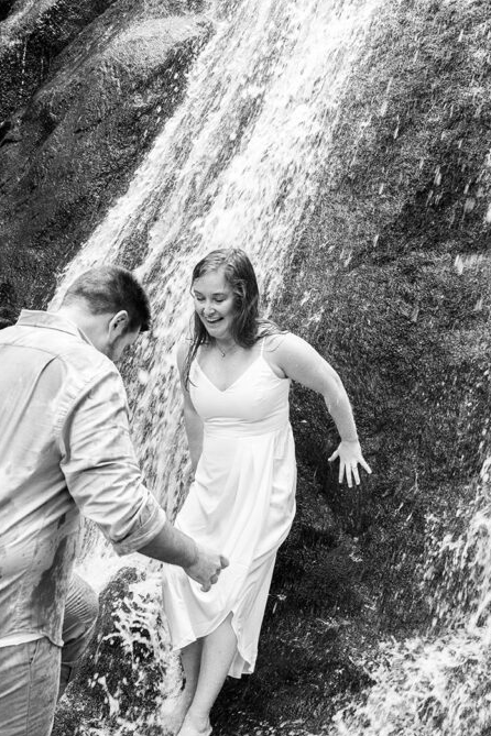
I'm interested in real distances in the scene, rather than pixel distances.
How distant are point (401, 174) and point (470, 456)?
1901 mm

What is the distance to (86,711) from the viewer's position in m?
4.32

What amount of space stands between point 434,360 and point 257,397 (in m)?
1.31

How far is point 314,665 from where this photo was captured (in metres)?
4.39

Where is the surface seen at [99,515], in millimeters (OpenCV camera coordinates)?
(-403, 408, 2619)

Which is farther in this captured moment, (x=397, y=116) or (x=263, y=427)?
(x=397, y=116)

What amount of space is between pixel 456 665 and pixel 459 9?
4.27 metres

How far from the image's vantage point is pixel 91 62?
346 inches

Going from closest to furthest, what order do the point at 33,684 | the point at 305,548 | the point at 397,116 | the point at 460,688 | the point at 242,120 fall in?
1. the point at 33,684
2. the point at 460,688
3. the point at 305,548
4. the point at 397,116
5. the point at 242,120

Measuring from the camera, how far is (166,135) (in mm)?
7929

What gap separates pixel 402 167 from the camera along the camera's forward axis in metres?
5.75

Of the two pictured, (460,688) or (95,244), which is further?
(95,244)

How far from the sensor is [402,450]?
4.81 meters

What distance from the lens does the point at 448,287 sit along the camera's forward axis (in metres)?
5.18

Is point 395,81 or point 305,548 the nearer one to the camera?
point 305,548

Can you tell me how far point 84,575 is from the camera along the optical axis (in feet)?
17.7

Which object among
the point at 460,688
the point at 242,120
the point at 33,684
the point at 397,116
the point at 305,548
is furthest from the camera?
the point at 242,120

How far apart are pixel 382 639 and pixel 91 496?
7.42 ft

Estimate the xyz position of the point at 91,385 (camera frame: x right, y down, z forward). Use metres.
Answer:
(-0.44, 0.05, 2.74)

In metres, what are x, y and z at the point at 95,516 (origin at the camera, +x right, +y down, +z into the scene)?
(-0.42, 0.41, 2.63)

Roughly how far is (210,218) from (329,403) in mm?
2908

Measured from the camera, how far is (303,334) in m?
5.34

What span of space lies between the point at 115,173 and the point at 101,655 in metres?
4.55
